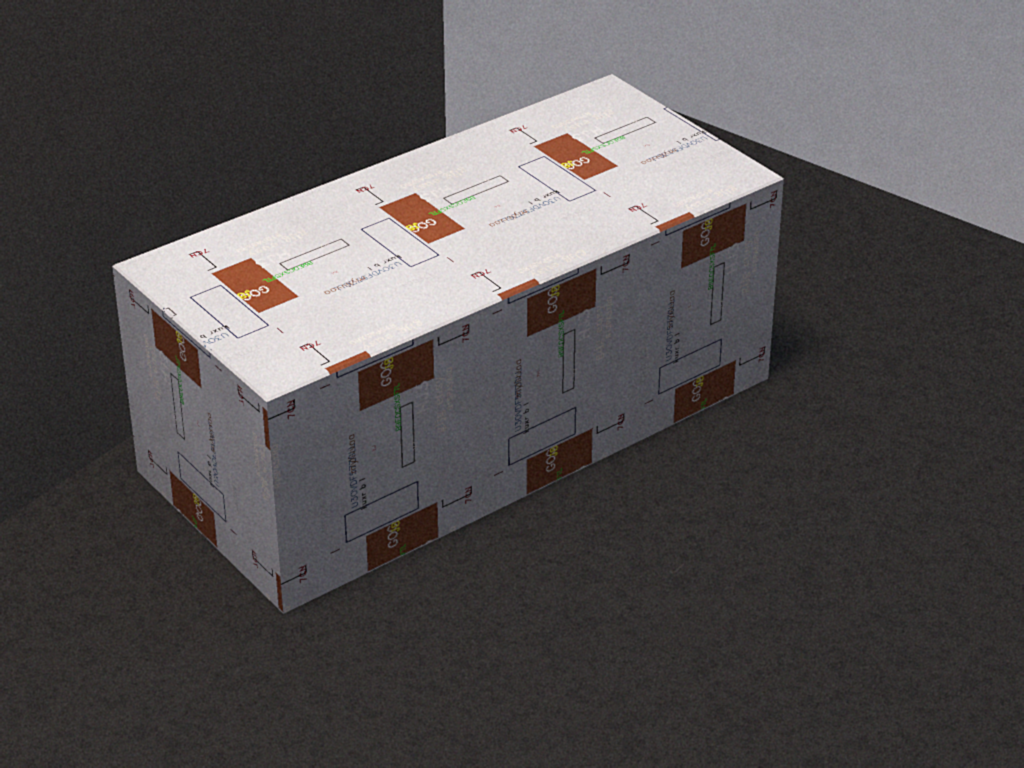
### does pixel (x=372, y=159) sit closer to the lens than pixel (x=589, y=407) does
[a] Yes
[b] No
[b] No

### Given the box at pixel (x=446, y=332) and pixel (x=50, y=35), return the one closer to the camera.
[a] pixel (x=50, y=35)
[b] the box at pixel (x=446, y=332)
[b] the box at pixel (x=446, y=332)

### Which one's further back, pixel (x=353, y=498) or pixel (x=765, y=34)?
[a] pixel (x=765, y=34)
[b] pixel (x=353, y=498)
[a] pixel (x=765, y=34)

